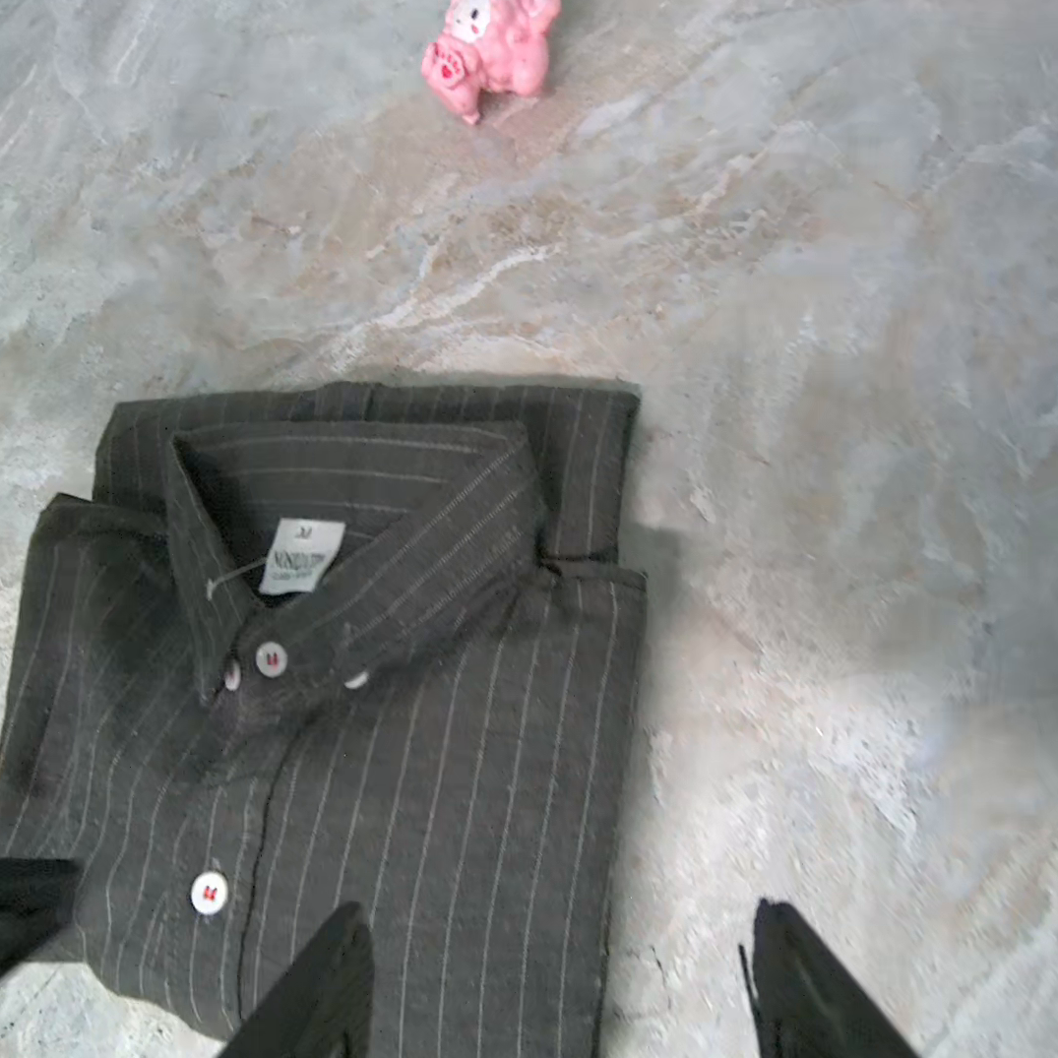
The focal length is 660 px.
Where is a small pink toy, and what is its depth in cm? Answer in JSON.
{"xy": [489, 50], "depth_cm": 30.3}
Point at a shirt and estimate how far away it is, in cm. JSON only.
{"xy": [371, 739], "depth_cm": 22.0}
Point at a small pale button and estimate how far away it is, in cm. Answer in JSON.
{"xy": [208, 892], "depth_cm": 21.6}
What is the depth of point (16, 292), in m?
0.396
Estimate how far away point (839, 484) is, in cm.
24.9
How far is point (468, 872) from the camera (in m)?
0.207
